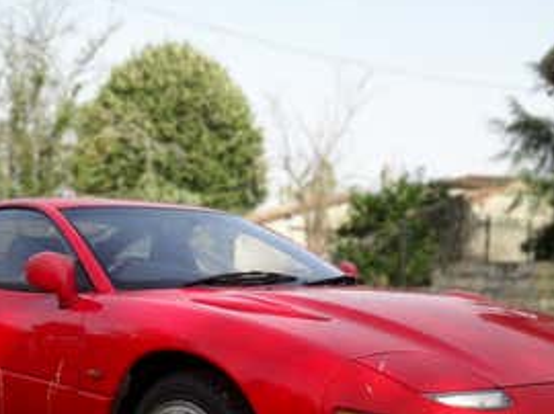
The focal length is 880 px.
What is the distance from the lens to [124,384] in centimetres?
296

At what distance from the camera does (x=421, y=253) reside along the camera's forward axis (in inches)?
577

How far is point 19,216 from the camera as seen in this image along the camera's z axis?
12.9 feet

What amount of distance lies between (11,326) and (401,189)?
1375 centimetres

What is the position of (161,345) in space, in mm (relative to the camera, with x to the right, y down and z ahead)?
(-383, 457, 2849)

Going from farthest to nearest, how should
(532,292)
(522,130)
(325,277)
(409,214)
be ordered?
(522,130) → (409,214) → (532,292) → (325,277)

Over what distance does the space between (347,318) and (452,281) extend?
8.24m

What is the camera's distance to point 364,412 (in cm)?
236

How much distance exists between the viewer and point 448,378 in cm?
245

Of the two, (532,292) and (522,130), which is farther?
(522,130)

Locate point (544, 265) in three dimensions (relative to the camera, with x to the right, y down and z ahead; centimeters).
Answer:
(298, 68, 1003)

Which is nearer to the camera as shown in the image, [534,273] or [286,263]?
[286,263]

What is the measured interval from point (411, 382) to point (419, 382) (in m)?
0.02

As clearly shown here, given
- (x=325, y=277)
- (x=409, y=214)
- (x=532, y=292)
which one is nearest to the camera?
(x=325, y=277)

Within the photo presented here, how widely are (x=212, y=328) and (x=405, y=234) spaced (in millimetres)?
11039

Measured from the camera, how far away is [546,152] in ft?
63.1

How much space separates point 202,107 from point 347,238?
61.8 feet

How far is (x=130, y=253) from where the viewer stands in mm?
3587

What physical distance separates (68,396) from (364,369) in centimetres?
123

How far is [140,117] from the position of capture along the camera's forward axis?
97.6 feet

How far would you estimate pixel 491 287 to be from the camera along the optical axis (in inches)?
410

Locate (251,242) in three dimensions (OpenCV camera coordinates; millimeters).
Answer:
(-121, 170, 4085)

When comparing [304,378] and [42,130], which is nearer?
[304,378]
